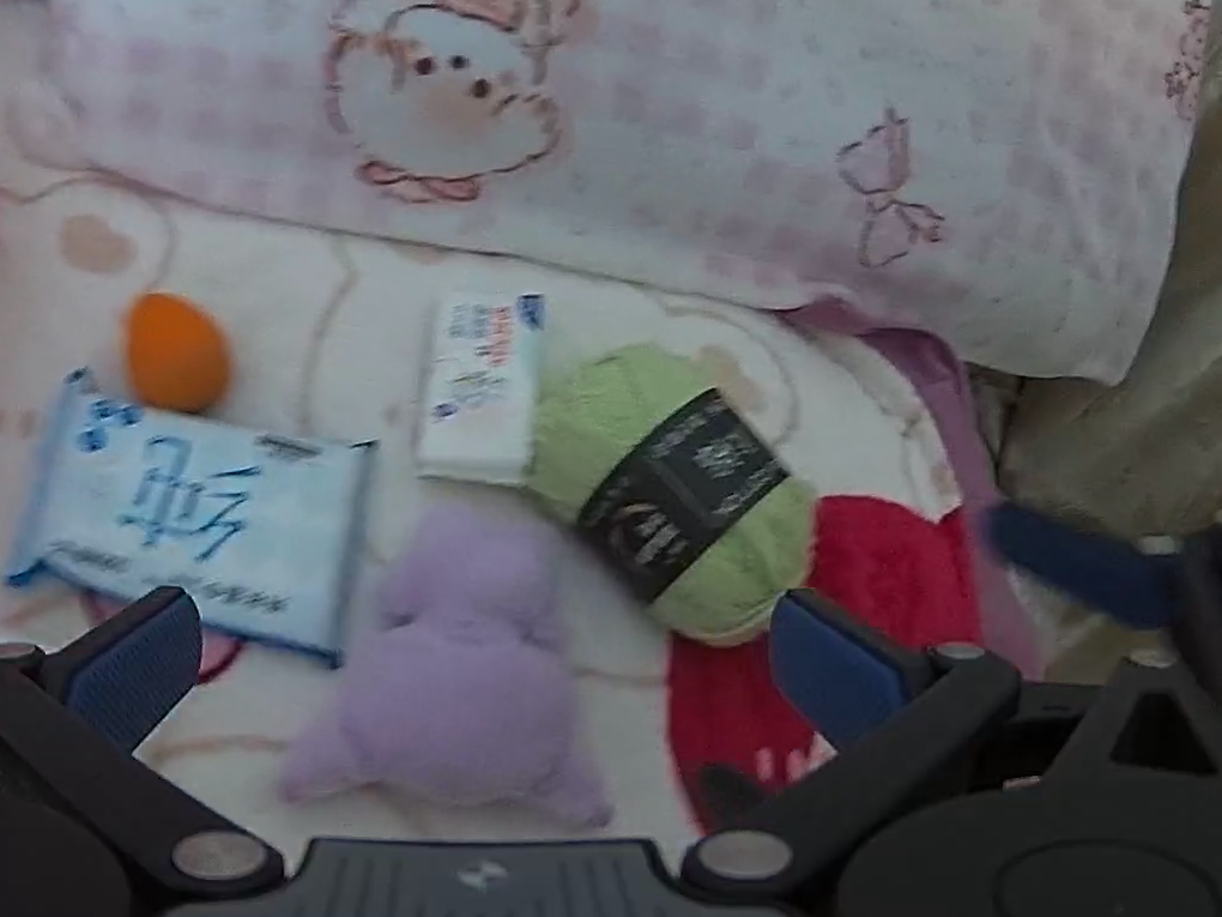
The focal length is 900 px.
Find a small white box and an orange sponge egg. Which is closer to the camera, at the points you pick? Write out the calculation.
Small white box: at (479, 385), depth ≈ 35.0 cm
Orange sponge egg: at (174, 355), depth ≈ 31.3 cm
Depths: 31.3 < 35.0
Closer: orange sponge egg
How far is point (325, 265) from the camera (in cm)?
38.1
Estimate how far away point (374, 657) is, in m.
0.284
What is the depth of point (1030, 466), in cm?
71.5
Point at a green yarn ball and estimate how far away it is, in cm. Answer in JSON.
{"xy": [677, 493], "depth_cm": 29.5}
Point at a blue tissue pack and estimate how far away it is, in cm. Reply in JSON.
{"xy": [192, 517], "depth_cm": 29.7}
